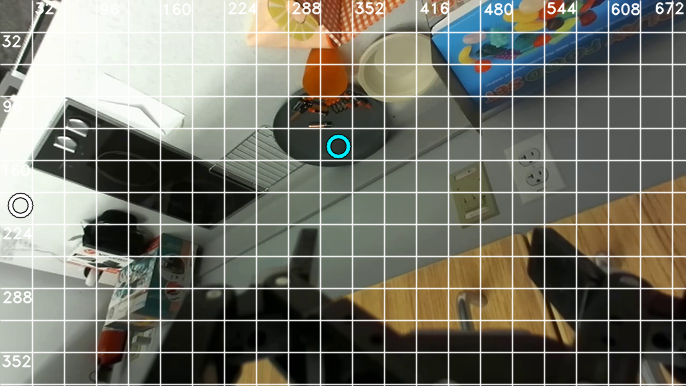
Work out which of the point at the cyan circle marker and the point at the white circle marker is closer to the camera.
point at the cyan circle marker
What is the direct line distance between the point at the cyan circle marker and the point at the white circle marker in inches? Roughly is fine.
37
